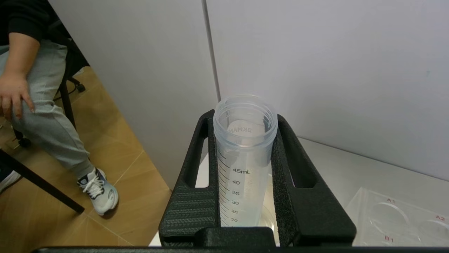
What's the span of the white sneaker seen at <100, 191> along its longest direction? I need it in inches.
Around 8.9 inches
Find the real distance, not the image one, between the white sneaker seen at <100, 191> and the seated person seen at <35, 95>. I need it in inches.
Around 21.7 inches
Check which of the seated person seen at <35, 95> and the emptied test tube seen at <243, 154> is farther from the camera.
The seated person
From this vantage point, how far off is the white sneaker seen at <100, 191>? I need it in inches.
Around 46.3 inches
